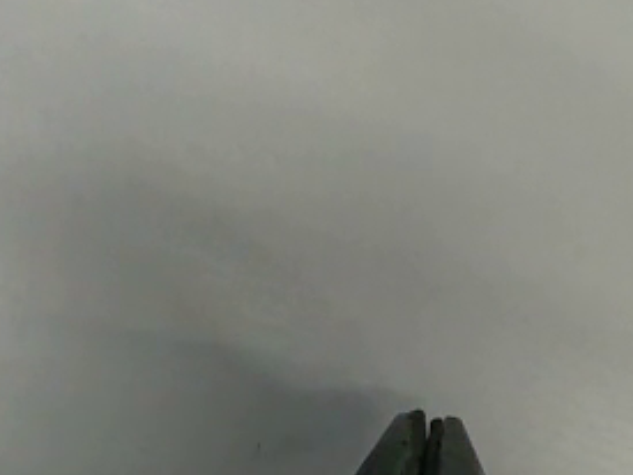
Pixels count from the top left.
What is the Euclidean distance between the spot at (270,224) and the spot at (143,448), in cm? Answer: 4.2 cm.
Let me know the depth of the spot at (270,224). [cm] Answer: 15.6 cm.
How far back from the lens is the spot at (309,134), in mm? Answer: 157 mm.
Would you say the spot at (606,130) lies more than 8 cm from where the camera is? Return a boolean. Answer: True
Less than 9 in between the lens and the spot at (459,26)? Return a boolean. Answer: True
